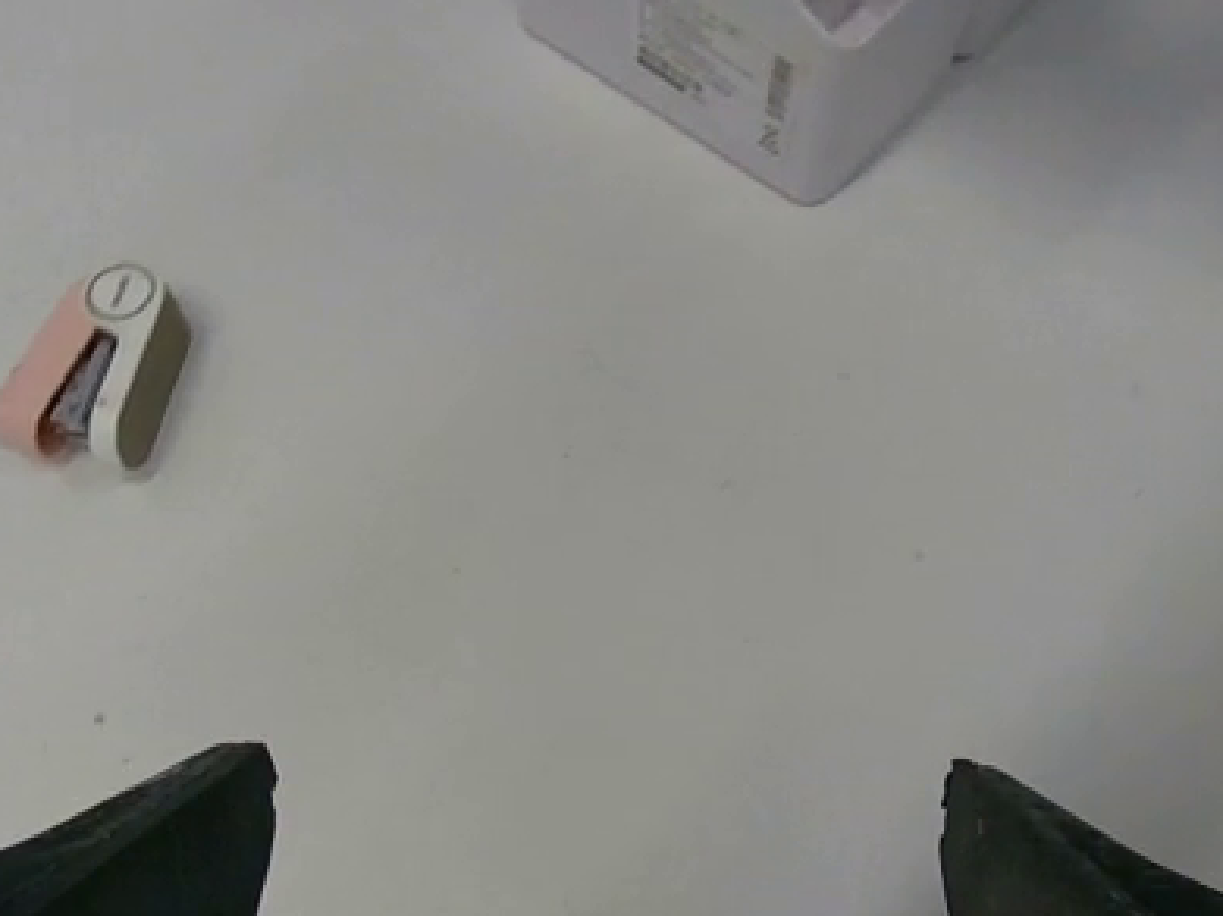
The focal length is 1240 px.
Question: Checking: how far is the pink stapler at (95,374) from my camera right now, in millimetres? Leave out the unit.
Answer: 367

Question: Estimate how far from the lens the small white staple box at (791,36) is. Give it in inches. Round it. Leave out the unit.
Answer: 14

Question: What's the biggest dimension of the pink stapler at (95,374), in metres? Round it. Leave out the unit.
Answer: 0.06

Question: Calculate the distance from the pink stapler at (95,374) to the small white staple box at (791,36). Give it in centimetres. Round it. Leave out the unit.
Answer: 23

